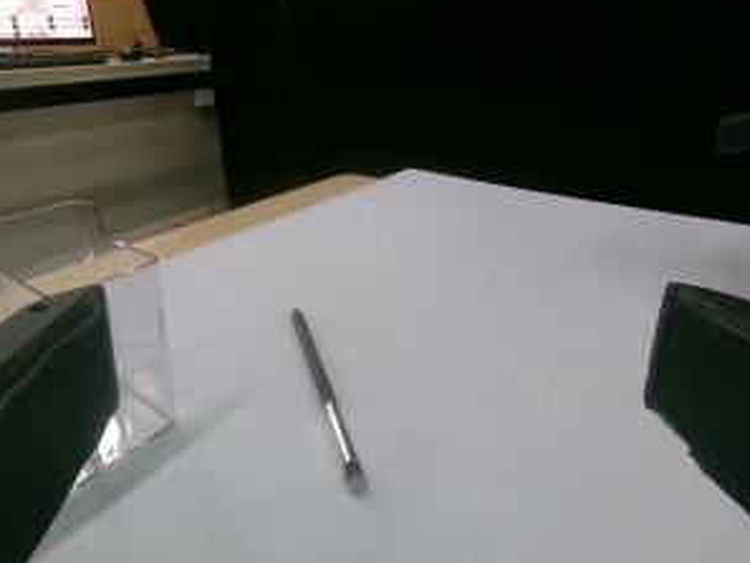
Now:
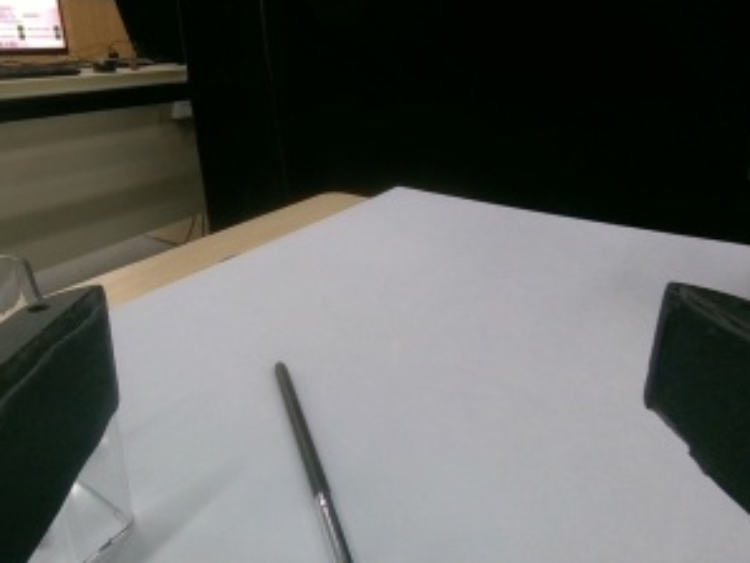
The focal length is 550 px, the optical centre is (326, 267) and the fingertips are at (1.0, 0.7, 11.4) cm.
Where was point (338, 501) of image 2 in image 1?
[344, 411]
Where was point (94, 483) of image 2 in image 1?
[143, 394]
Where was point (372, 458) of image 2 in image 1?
[374, 381]
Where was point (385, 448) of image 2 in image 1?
[385, 374]
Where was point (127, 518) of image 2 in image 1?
[171, 418]
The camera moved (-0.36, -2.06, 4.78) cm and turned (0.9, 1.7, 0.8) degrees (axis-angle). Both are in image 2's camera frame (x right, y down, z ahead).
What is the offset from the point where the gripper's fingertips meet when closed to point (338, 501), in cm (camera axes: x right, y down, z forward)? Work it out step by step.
In image 1: (344, 411)
Lens distortion: small
Corrected for the turn = (344, 411) rotated by (-0.9, -1.7, -0.8) degrees = (330, 420)
Parallax in y = 420 - 501 = -81 px
Pixels from centre = 420 - 267 = 153 px
Depth = (focal length * move down - pixels from centre * move ahead) / parallax = (550 * (-2.06) - 153 * 4.78) / (-81) = (-1133 - 731.34) / (-81) = -1864.34 / (-81) = 23.0 cm
Right of the camera = (x - centre x) * depth / focal length = (338 - 326) * 23.0 / 550 = 0.5 cm
Down from the camera = (y - centre y) * depth / focal length = (501 - 267) * 23.0 / 550 = 9.8 cm
From the fingertips = (right, down, depth) - fingertips = (0.5, 9.8, 23.0) - (1.0, 0.7, 11.4) = (-0.5, 9.1, 11.6) cm
Between the fingers? no
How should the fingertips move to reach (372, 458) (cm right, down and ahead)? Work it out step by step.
In image 1: (374, 381)
Lens distortion: small
Corrected for the turn = (374, 381) rotated by (-0.9, -1.7, -0.8) degrees = (359, 389)
Parallax in y = 389 - 458 = -69 px
Pixels from centre = 389 - 267 = 122 px
Depth = (focal length * move down - pixels from centre * move ahead) / parallax = (550 * (-2.06) - 122 * 4.78) / (-69) = (-1133 - 583.16) / (-69) = -1716.16 / (-69) = 24.9 cm
Right of the camera = (x - centre x) * depth / focal length = (372 - 326) * 24.9 / 550 = 2.1 cm
Down from the camera = (y - centre y) * depth / focal length = (458 - 267) * 24.9 / 550 = 8.6 cm
From the fingertips = (right, down, depth) - fingertips = (2.1, 8.6, 24.9) - (1.0, 0.7, 11.4) = (1.1, 7.9, 13.5) cm
Between the fingers? no
